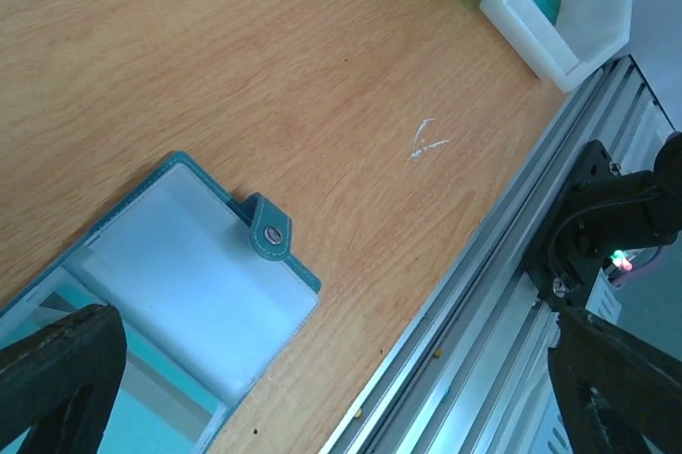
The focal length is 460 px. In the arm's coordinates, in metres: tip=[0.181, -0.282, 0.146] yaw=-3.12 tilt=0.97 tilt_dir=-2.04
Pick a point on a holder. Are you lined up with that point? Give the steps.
Holder: at (185, 292)
Spot straight below the gripper: (169, 336)
Error right in the image: about 0.003 m
Error up in the image: about 0.018 m
Image right, in the arm's axes = (cos(yaw), sin(yaw)) = (cos(-3.12), sin(-3.12)) = (-1.000, -0.022)
Image up, in the arm's axes = (-sin(yaw), cos(yaw)) = (0.022, -1.000)
Move = error right * image right + error up * image up = 0.003 * (-1.000, -0.022) + 0.018 * (0.022, -1.000) = (-0.003, -0.018) m
Goal = tip + move = (0.181, -0.282) + (-0.003, -0.018) = (0.178, -0.300) m
Distance to move = sqrt((-0.003)^2 + (-0.018)^2) = 0.018 m
Lined up (within 0.02 m)? 0.018 < 0.02, so yes
